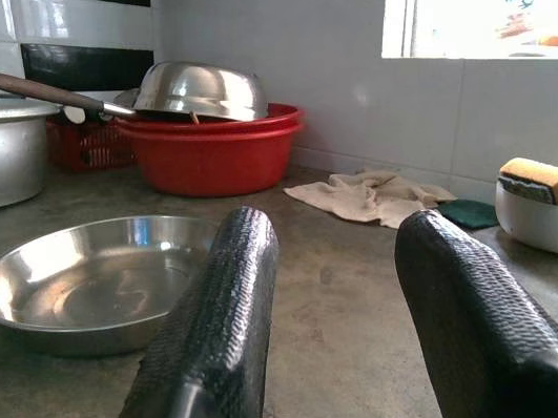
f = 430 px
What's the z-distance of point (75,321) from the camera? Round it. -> From where the picture was taken, point (75,321) is about 31 centimeters away.
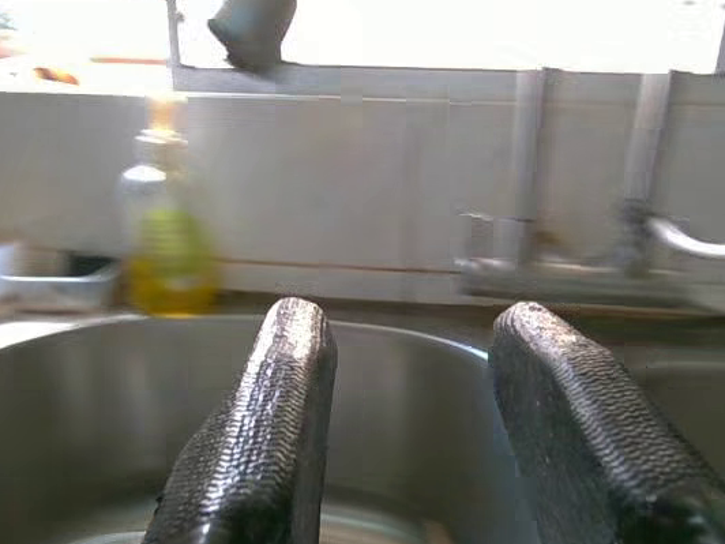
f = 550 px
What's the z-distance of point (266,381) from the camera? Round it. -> From where the picture was taken, point (266,381) is about 7 centimeters away.
